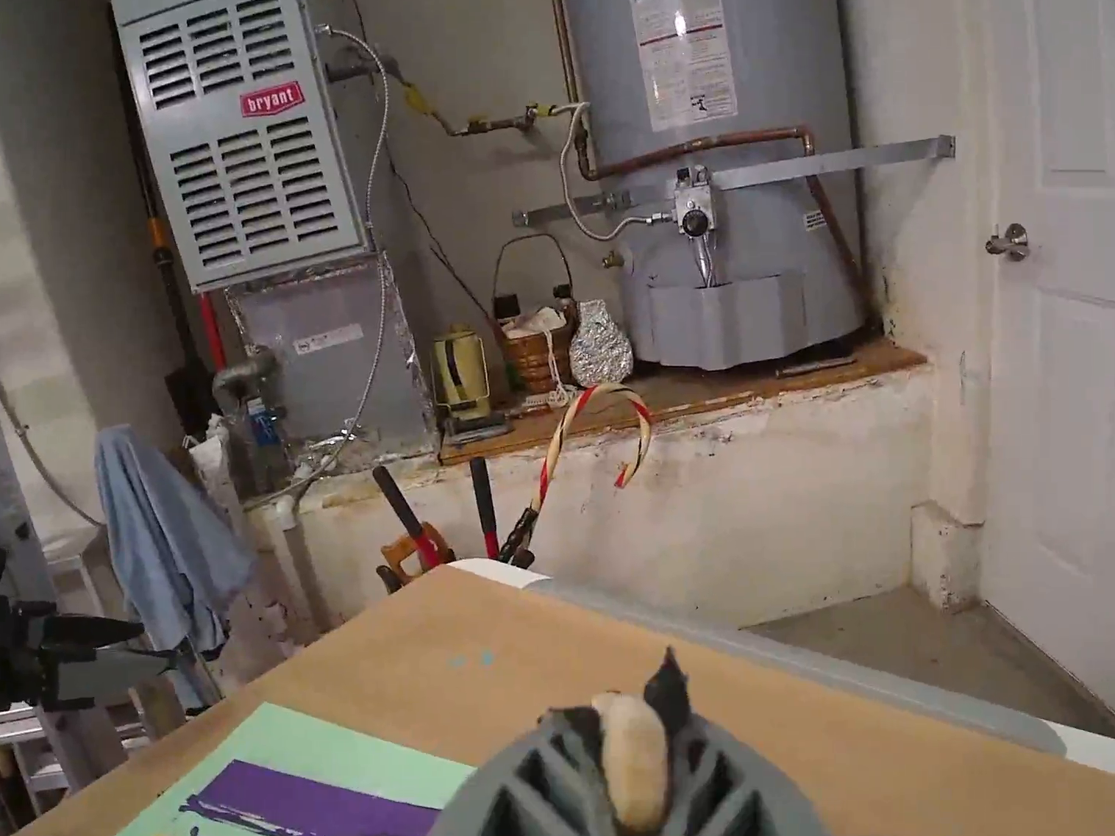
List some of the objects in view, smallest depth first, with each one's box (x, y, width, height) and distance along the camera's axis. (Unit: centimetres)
blue cloth: [95, 426, 162, 230]; 115.7 cm
wicker basket: [505, 304, 72, 91]; 175.2 cm

